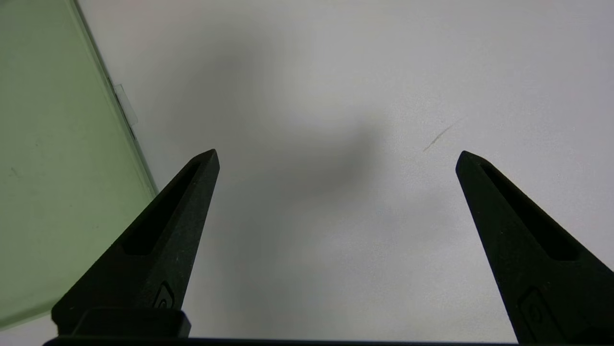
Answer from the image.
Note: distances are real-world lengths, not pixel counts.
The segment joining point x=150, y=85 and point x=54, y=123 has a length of 8.4 cm.
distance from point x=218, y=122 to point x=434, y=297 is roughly 19.7 cm
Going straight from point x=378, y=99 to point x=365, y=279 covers 12.7 cm.
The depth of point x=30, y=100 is 23.7 cm.
